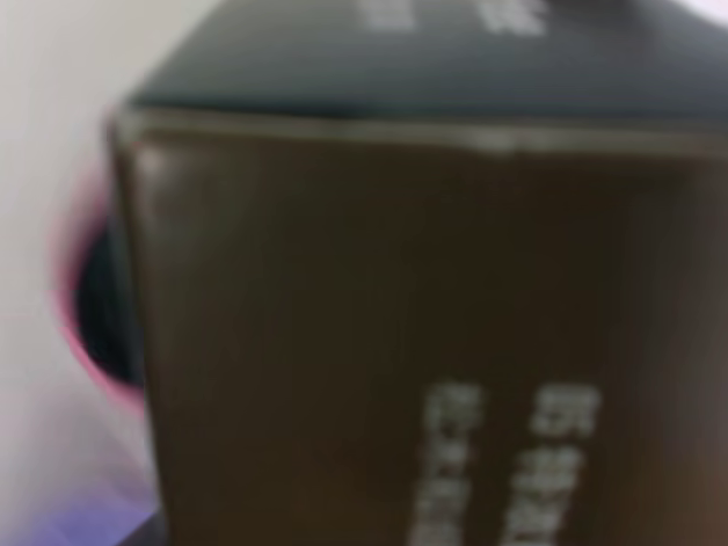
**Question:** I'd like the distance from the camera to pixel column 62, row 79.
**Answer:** around 0.290m

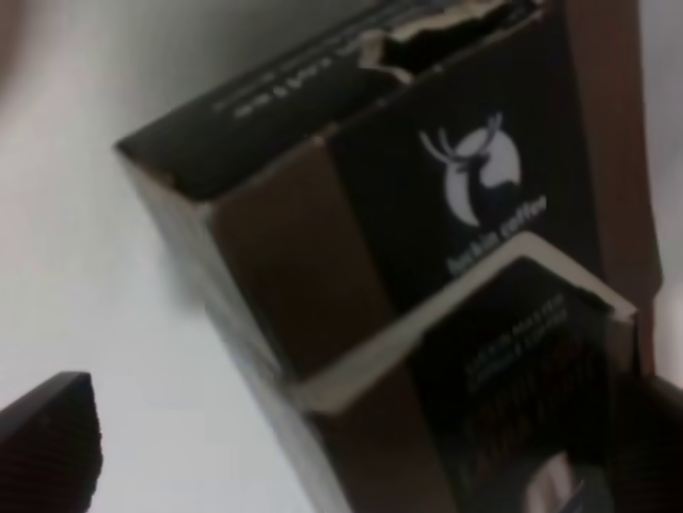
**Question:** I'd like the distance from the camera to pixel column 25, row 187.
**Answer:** around 0.134m

